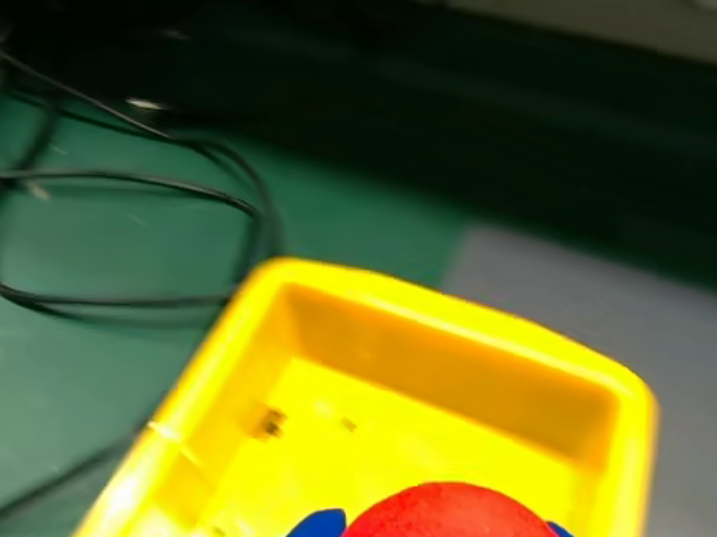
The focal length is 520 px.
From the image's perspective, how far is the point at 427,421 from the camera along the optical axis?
224 millimetres

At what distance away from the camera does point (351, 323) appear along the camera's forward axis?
0.717 feet

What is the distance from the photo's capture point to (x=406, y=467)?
0.21m

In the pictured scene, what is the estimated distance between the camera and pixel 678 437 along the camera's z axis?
0.715 feet

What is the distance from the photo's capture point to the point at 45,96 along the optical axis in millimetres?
397

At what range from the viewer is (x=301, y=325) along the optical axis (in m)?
0.23

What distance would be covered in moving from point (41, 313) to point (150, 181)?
10.6 cm

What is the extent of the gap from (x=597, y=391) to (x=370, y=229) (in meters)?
0.16

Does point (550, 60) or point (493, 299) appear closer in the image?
point (493, 299)

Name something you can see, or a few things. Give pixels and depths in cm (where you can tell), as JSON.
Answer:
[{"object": "yellow bin", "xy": [632, 428]}, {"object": "green table", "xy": [26, 391], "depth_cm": 24.9}]

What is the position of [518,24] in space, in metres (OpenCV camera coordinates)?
(0.139, -0.212, 0.455)

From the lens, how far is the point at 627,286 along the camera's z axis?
0.881 ft

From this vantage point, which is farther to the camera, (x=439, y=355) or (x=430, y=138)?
(x=430, y=138)

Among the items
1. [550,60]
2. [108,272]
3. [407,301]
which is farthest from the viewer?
[550,60]

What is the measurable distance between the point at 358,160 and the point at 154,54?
0.23 meters

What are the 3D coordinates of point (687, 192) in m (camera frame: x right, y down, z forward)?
(0.199, -0.046, 0.312)

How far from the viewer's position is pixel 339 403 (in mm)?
231

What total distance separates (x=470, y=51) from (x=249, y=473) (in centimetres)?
36.7
